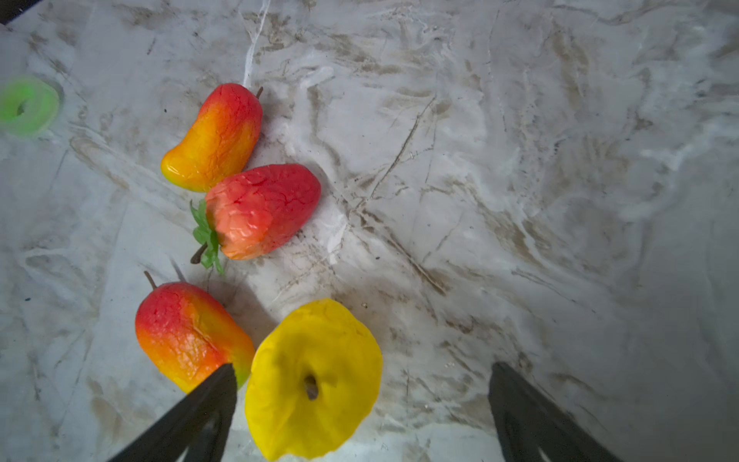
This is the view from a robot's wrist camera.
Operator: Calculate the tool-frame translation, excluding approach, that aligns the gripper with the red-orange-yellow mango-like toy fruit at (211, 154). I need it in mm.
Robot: It's 98 millimeters to the left and 50 millimeters up.
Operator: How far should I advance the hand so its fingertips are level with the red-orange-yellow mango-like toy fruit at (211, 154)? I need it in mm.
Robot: 111 millimeters in the pointing direction.
